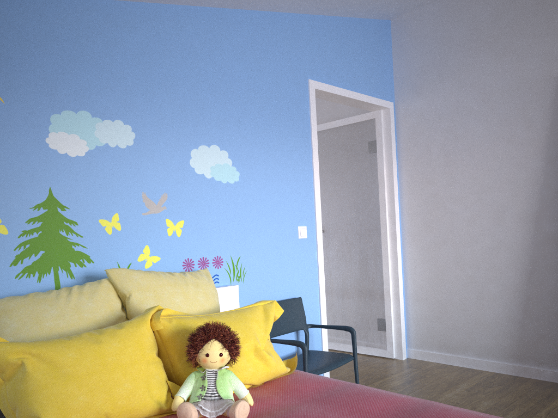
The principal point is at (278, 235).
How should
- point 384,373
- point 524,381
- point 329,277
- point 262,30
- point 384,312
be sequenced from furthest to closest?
point 329,277, point 384,312, point 384,373, point 524,381, point 262,30

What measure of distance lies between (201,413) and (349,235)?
2.86 metres

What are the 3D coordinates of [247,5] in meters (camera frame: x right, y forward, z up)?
(-0.19, 2.85, 1.36)

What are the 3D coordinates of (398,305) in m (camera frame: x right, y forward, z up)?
(0.98, 3.97, -0.57)

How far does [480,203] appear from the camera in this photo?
3544 mm

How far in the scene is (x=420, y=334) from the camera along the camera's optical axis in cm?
394

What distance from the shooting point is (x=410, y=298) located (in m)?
3.99

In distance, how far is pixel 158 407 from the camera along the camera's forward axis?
1.63 meters

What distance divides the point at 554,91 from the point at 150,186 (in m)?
2.66

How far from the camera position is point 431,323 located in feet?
12.7

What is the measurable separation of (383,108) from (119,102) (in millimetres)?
2316

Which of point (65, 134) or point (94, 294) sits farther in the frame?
point (65, 134)

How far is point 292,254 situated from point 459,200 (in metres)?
1.44

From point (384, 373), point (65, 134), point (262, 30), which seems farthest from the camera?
point (384, 373)

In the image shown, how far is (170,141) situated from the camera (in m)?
2.53

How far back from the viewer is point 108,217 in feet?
7.48

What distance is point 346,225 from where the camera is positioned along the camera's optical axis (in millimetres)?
4274

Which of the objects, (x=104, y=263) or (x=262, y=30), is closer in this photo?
(x=104, y=263)

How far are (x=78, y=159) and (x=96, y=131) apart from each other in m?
0.16

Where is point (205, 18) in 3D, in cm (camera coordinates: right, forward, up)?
(-41, 271, 122)

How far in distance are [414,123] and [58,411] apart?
3.35 meters

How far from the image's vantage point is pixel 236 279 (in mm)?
2795

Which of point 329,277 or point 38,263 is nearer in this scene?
point 38,263
